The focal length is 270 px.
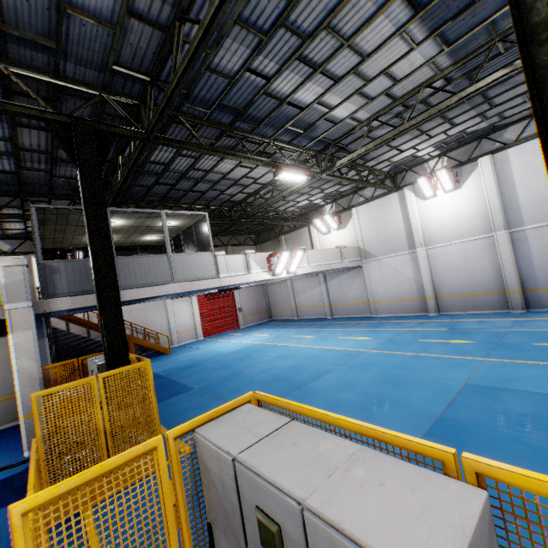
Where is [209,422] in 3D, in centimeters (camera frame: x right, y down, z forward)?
(-61, 141, 261)

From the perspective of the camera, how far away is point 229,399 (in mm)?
8938

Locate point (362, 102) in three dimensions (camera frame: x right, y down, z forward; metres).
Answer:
(3.11, -6.02, 9.60)

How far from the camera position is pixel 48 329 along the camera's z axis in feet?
56.4

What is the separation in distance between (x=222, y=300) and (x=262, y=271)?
498 inches

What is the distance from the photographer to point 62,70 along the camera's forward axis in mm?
6395

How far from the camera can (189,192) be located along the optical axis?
14.8 m

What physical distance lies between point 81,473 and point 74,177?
12.6 metres

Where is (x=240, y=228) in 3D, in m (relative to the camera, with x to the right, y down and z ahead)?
(-3.10, -4.20, 25.09)

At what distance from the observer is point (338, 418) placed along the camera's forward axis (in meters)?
2.17

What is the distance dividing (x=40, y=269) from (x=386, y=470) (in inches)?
412

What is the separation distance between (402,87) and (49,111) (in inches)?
401

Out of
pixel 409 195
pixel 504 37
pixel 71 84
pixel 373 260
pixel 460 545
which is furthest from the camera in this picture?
pixel 373 260

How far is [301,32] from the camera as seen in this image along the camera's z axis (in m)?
6.49

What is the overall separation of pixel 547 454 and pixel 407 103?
10856 mm

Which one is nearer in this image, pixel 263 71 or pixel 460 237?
pixel 263 71

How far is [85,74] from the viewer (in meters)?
6.59

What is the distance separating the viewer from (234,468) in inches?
78.5

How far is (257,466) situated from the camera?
1836 millimetres

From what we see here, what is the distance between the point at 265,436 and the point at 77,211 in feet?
34.7

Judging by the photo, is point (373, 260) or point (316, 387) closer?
point (316, 387)

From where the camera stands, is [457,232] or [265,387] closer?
[265,387]

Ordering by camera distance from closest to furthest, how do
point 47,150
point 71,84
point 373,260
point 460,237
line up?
point 71,84 < point 47,150 < point 460,237 < point 373,260
